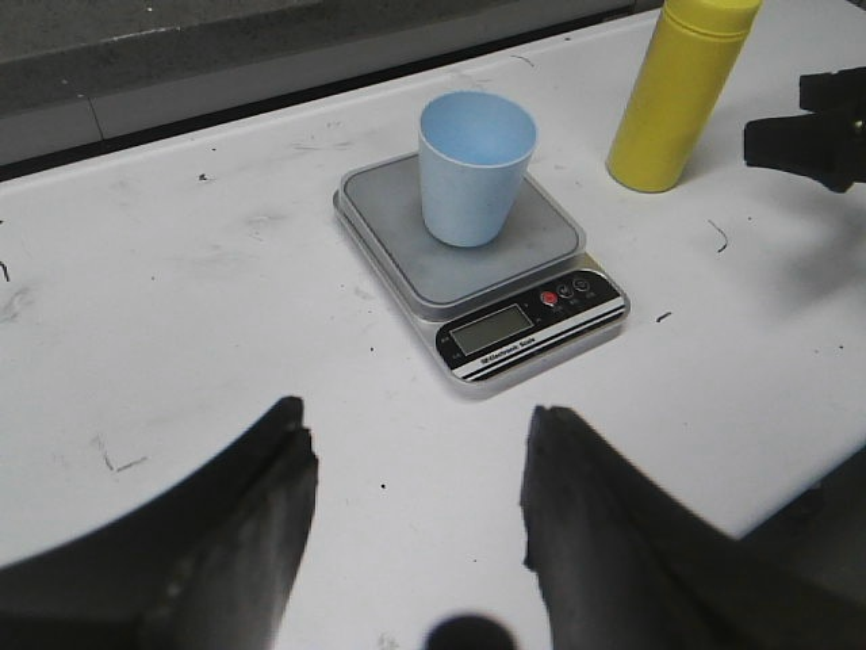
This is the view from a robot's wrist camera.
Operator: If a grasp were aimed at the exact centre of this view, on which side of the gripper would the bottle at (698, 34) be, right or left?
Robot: Right
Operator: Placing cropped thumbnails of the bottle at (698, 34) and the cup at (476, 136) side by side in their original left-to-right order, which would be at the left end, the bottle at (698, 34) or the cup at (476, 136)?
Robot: The cup
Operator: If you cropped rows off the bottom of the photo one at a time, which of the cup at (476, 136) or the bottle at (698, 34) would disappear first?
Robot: The cup
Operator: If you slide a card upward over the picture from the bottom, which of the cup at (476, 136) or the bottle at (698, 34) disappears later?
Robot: The bottle
